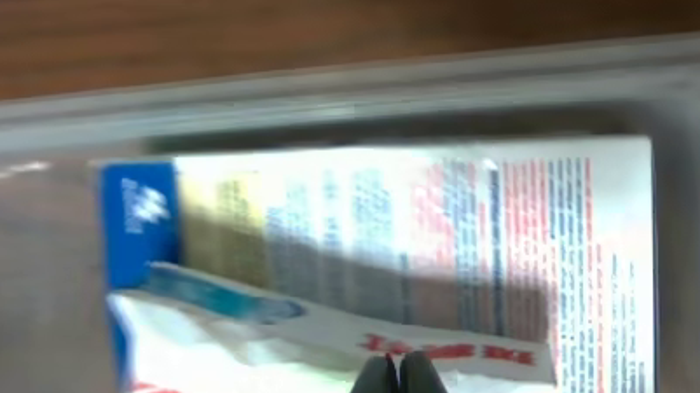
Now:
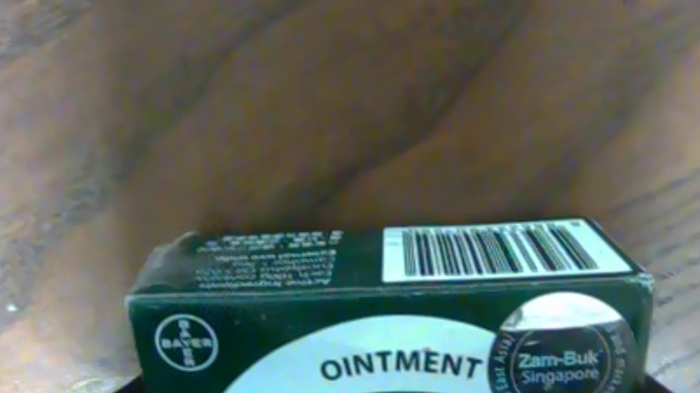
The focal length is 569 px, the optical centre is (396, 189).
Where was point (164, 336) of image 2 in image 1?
moved
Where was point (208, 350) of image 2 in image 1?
moved
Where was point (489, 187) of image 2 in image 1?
out of view
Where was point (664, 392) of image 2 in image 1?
on the gripper
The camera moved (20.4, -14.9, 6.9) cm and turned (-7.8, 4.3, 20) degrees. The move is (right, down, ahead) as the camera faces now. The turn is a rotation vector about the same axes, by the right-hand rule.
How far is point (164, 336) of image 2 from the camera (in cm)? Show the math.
In image 1: it moved, so can't triangulate
Depth by eye ≈ 6.8 cm
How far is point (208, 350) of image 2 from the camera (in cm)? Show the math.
In image 1: it moved, so can't triangulate
Depth by eye ≈ 6.8 cm
